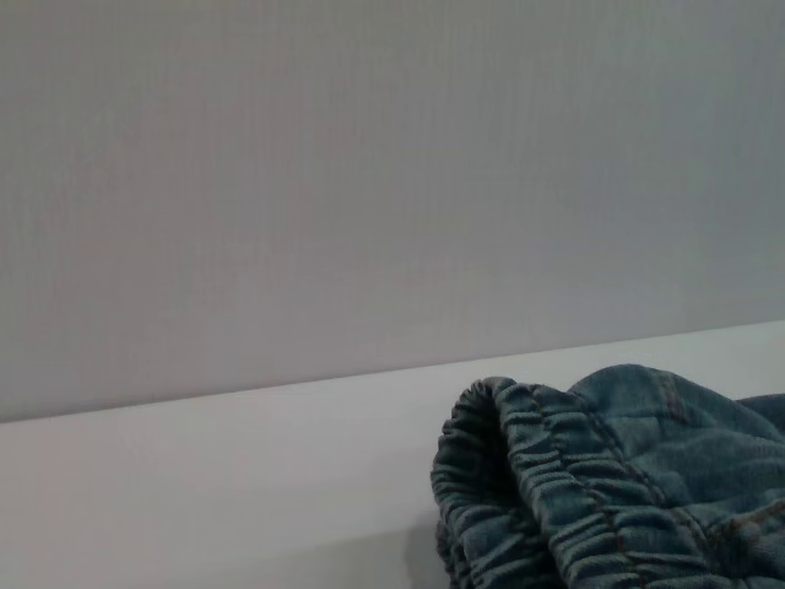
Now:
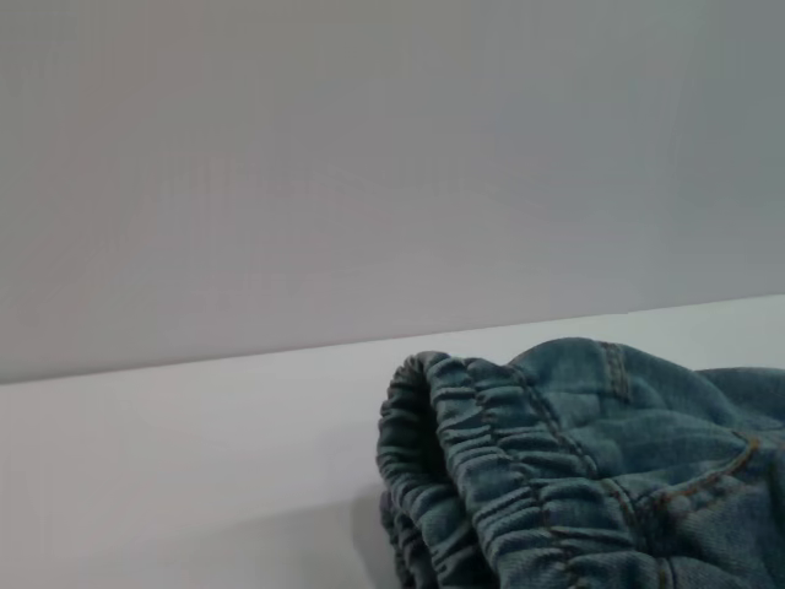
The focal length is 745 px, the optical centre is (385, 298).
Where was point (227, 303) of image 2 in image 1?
[269, 336]
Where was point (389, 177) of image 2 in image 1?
[424, 210]
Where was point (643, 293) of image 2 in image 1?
[673, 318]
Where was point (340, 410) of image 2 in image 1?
[383, 439]
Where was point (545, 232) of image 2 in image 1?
[575, 260]
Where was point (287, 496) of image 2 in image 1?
[339, 525]
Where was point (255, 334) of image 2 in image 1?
[295, 365]
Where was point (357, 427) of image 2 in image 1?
[401, 456]
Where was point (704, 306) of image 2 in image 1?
[734, 329]
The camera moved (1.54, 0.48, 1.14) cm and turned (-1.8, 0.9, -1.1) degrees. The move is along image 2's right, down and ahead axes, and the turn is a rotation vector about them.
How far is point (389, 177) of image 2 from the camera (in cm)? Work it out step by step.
Match in image 1: (424, 210)
Lens distortion: small
Without the rotation = (424, 210) rotated by (1.8, -0.9, 1.1) degrees = (414, 187)
Disparity in x = 414 − 389 = 25 px
Pixels from centre = 414 − 385 = 29 px
Depth = (focal length × move right − pixels from centre × move ahead) / disparity = (745 × 1.54 − 29 × 1.14) / 25 = (1147.3 − 33.06) / 25 = 1114.24 / 25 = 44.6 cm
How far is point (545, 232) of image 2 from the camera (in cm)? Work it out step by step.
Match in image 1: (575, 260)
Lens distortion: small
Without the rotation = (575, 260) rotated by (1.8, -0.9, 1.1) degrees = (564, 240)
Disparity in x = 564 − 545 = 19 px
Pixels from centre = 564 − 385 = 179 px
Depth = (focal length × move right − pixels from centre × move ahead) / disparity = (745 × 1.54 − 179 × 1.14) / 19 = (1147.3 − 204.06) / 19 = 943.24 / 19 = 49.6 cm
